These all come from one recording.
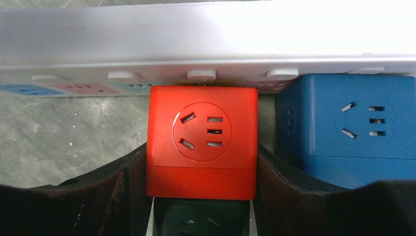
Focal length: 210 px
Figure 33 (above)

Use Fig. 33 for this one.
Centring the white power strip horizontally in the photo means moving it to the right.
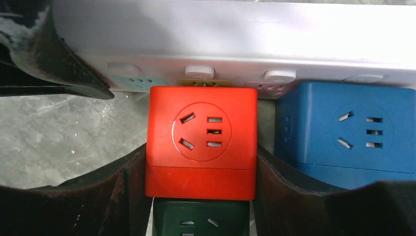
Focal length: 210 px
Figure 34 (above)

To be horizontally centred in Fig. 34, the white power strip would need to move left.
